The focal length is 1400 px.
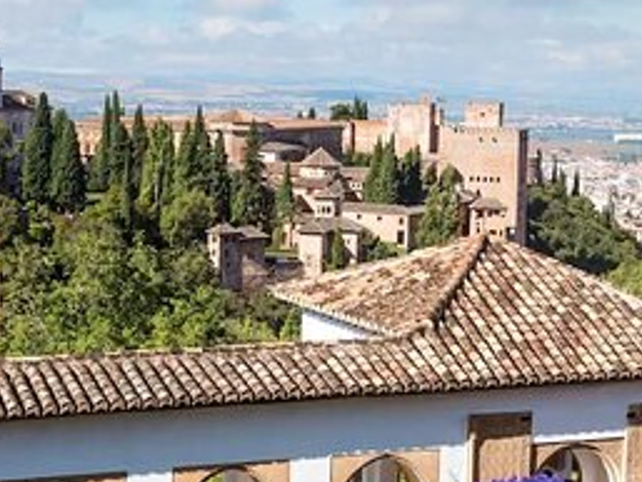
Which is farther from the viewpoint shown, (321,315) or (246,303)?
(246,303)

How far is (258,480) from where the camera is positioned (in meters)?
12.8

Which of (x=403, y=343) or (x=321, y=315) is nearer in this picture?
(x=403, y=343)

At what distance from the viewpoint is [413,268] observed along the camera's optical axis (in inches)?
620

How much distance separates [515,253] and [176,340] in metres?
11.5

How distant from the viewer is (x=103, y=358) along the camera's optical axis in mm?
12441

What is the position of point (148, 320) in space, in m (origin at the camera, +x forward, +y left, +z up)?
(28.38, 3.51, -1.63)

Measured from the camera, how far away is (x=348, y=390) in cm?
1257

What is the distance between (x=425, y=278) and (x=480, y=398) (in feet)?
6.68

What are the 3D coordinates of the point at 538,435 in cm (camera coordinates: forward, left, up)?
(1385, -210, -190)

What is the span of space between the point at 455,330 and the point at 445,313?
0.95 feet

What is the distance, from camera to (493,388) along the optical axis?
1331 centimetres

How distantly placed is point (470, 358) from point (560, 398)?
3.68ft

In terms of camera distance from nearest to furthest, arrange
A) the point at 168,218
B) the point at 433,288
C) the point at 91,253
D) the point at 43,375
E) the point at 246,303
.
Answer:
1. the point at 43,375
2. the point at 433,288
3. the point at 91,253
4. the point at 246,303
5. the point at 168,218

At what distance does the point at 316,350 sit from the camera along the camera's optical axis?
1307 centimetres

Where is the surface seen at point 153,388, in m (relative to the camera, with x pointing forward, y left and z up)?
(12.05, 1.45, -1.28)

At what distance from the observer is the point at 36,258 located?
50574 millimetres

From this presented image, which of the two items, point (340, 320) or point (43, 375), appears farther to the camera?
point (340, 320)

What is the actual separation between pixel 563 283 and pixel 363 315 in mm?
2134

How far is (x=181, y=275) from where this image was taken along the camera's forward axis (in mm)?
43553

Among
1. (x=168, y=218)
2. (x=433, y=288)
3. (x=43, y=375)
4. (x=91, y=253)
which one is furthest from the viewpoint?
(x=168, y=218)

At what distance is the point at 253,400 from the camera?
12283 mm

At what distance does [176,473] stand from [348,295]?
3820 mm
